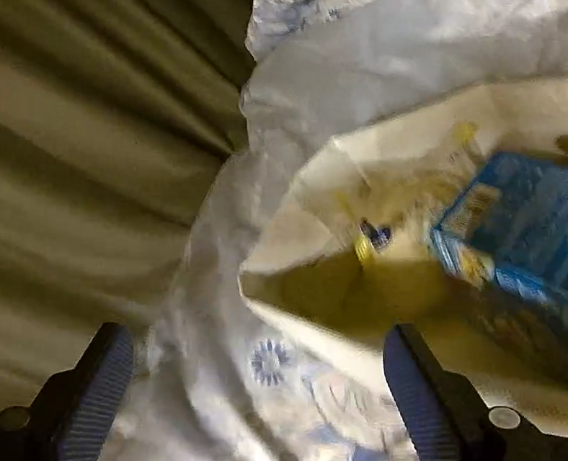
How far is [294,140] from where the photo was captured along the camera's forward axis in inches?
14.88

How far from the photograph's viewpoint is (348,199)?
0.26 metres

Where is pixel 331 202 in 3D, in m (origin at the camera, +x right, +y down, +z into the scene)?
(0.028, -0.017, 0.262)

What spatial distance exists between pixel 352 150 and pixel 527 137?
105 mm

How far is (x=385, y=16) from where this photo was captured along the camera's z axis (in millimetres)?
367

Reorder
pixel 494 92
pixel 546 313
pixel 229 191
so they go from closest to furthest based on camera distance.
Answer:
pixel 546 313 → pixel 494 92 → pixel 229 191

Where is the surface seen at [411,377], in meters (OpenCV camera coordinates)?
(0.031, 0.035, 0.100)

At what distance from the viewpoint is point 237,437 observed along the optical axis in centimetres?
25.3

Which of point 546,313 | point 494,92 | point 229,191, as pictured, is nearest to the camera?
point 546,313

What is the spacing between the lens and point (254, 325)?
30.1cm

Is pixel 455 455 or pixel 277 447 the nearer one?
pixel 455 455

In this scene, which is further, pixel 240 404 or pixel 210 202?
pixel 210 202

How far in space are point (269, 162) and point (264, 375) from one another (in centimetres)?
18.8

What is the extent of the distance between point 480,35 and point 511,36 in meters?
0.03

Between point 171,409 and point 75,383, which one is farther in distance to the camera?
point 171,409

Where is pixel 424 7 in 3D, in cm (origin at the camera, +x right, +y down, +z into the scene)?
(12.6, -19.4, 34.4)

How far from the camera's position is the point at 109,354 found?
9.9 cm

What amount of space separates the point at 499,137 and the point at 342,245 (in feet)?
0.35

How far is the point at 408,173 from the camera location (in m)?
0.25

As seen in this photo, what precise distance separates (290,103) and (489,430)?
0.38 m

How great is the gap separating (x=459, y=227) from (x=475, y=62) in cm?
18.8

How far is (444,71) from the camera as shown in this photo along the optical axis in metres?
0.31

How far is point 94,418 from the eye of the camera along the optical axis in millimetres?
87
